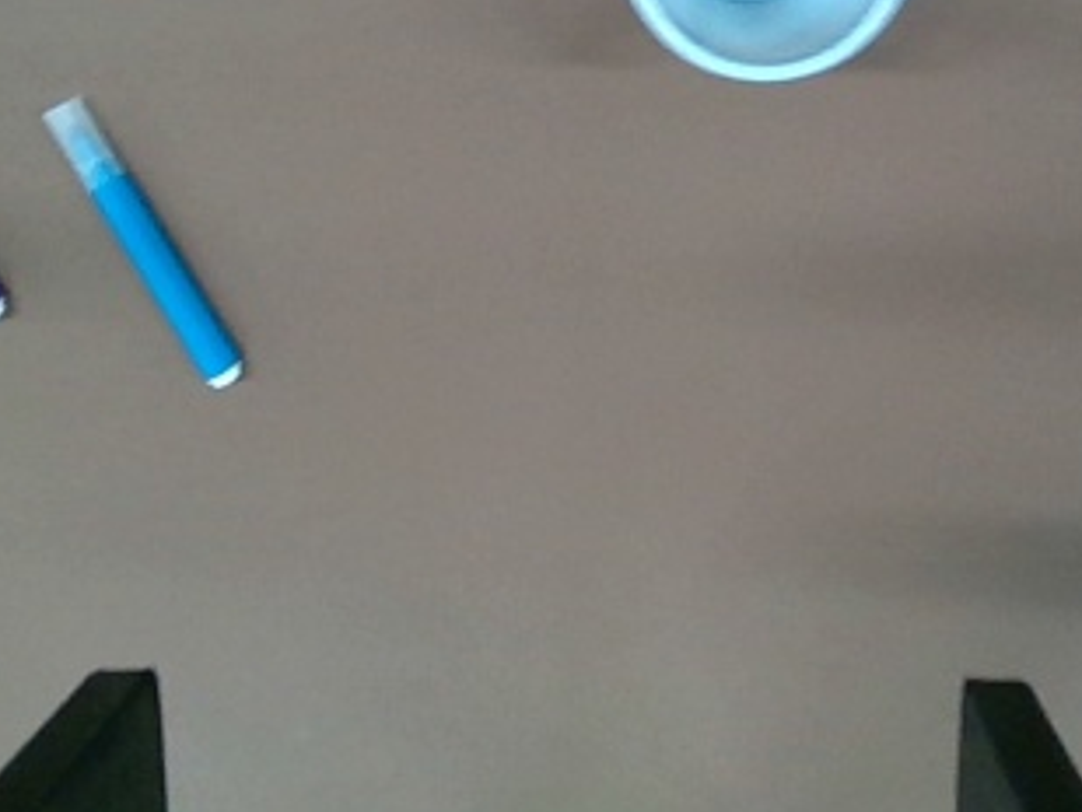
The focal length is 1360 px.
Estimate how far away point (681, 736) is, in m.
0.649
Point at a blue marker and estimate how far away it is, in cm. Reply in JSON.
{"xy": [134, 222], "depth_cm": 54.4}
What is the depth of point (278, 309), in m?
0.569
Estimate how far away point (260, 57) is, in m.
0.530
